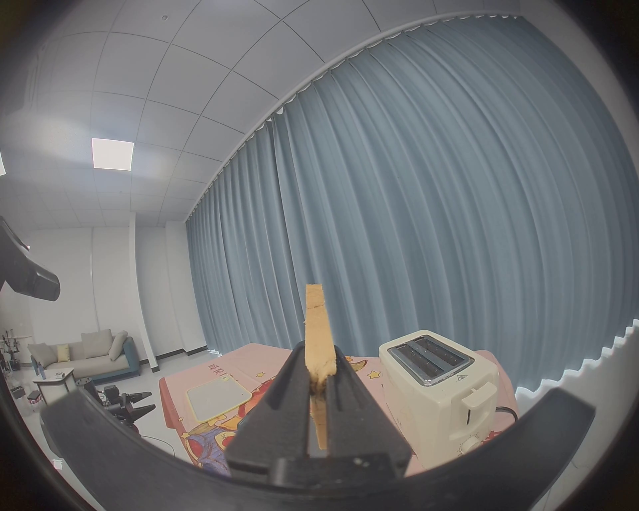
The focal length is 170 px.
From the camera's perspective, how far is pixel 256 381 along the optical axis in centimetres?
52.3

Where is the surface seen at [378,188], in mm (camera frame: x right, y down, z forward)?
(361, -416, 991)

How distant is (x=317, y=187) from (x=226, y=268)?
1.635 meters

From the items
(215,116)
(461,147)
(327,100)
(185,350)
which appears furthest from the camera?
(185,350)

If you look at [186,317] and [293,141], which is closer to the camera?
[293,141]

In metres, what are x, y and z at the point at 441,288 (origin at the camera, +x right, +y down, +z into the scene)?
(0.651, 0.174, 0.798)

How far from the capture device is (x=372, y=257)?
3.329 ft

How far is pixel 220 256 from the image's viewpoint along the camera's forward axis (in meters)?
2.205

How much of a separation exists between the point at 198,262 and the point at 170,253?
35.19 inches

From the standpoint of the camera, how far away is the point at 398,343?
1.060 feet

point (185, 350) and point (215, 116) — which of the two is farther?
point (185, 350)

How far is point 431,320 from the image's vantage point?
84.6cm

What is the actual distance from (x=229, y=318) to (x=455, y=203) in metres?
2.727

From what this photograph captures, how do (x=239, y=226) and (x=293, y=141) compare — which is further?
(x=239, y=226)

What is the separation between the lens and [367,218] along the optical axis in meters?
1.033

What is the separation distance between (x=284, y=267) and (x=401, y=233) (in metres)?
0.954

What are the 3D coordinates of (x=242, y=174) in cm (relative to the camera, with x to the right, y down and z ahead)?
(-92.3, -97.2, 184.5)

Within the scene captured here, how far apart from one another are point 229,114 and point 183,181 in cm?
141.0

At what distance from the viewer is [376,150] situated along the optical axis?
3.186ft

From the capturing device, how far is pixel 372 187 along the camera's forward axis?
1.015m

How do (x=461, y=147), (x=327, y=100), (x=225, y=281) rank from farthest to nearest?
(x=225, y=281) > (x=327, y=100) > (x=461, y=147)

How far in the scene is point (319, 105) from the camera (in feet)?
3.870

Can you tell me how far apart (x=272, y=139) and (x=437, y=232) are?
1697mm
